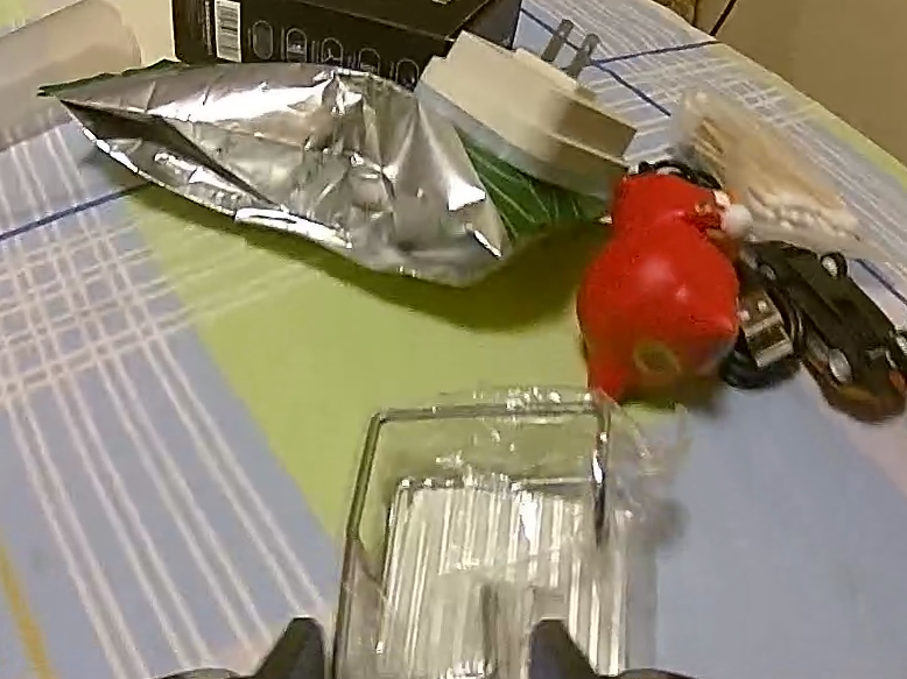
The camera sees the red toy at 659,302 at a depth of 21.6 centimeters.
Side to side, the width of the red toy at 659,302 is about 4.3 centimeters.
